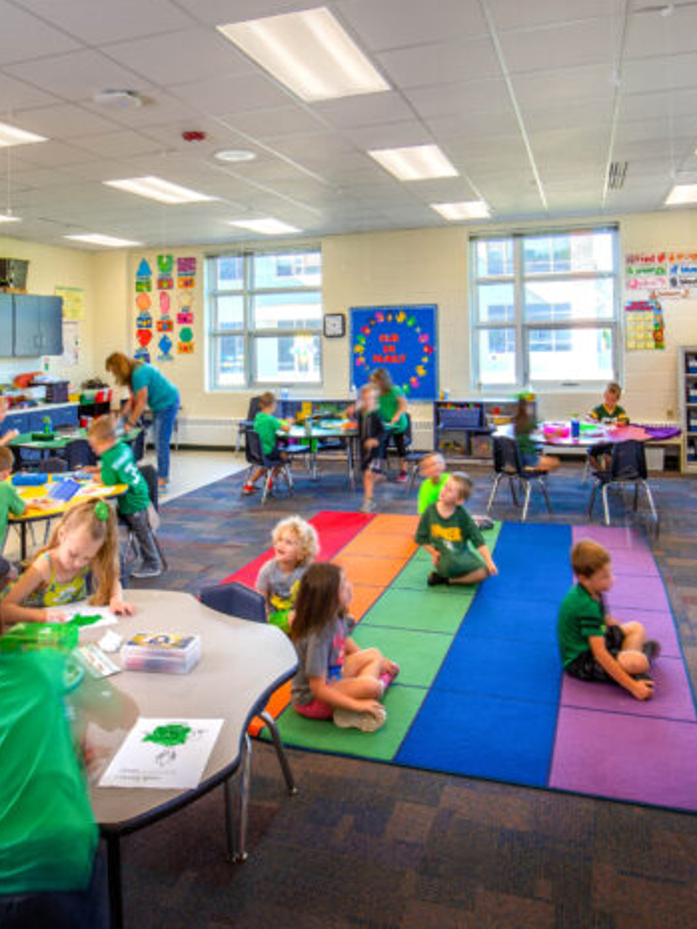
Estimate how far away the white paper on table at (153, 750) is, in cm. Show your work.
Endpoints: (98, 784), (223, 723)
True size ~ 34.5 cm
Size in the image = sqrt((223 - 98)**2 + (784 - 723)**2) = 139 px
Focal length ~ 730 px
Distance from the camera = focal length * true size / size in the image = 730 * 34.5 / 139 = 181.2 cm
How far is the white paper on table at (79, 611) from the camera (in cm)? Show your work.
Endpoints: (50, 608), (114, 624)
True size ~ 24.8 cm
Size in the image = sqrt((114 - 50)**2 + (624 - 608)**2) = 66 px
Distance from the camera = focal length * true size / size in the image = 730 * 24.8 / 66 = 274.3 cm
